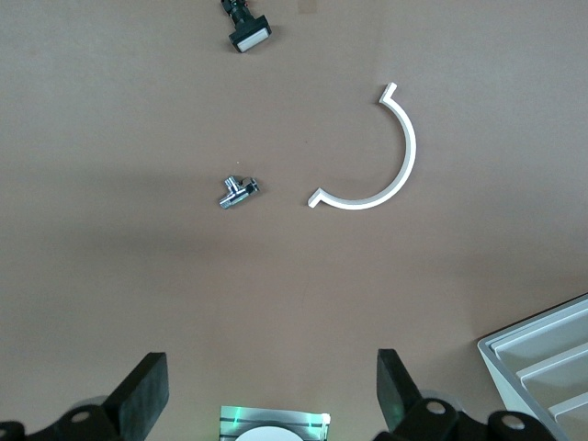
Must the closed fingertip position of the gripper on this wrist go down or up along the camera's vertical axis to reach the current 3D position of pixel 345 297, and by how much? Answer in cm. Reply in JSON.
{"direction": "down", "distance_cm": 5.2}

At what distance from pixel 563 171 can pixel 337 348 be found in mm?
427

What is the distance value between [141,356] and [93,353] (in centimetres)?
8.1

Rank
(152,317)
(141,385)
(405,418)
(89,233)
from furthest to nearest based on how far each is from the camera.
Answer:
(152,317), (89,233), (141,385), (405,418)

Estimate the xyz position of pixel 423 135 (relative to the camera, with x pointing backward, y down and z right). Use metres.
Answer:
(-0.489, -0.123, 0.174)

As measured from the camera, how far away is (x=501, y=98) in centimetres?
47.5

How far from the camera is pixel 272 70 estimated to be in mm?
466

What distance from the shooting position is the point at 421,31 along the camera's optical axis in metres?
0.452

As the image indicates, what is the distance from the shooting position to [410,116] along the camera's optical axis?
1.580ft

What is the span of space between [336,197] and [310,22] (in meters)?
0.231

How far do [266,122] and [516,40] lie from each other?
1.116 feet

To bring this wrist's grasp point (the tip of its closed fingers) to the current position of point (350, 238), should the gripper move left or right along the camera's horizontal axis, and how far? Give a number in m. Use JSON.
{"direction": "right", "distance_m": 0.090}

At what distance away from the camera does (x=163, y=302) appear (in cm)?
56.2

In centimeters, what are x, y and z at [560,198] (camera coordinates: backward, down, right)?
(-51.2, -3.7, 38.3)

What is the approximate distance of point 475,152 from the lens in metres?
0.495

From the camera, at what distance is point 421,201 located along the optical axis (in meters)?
0.514

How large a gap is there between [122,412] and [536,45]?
0.579m

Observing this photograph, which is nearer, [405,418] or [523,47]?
[405,418]

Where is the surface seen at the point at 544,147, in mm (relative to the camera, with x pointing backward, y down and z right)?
(-492, -108, 345)

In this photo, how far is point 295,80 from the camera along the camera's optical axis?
1.541 ft

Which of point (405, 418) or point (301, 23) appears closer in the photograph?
point (405, 418)

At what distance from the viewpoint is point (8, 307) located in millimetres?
564

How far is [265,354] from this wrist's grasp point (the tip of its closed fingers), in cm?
45.2

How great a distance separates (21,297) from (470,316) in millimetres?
716

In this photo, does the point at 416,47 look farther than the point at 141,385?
Yes

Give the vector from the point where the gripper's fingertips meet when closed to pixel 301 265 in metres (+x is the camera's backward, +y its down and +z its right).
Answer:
(-0.379, 0.001, 0.018)

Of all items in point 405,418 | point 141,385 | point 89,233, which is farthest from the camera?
point 89,233
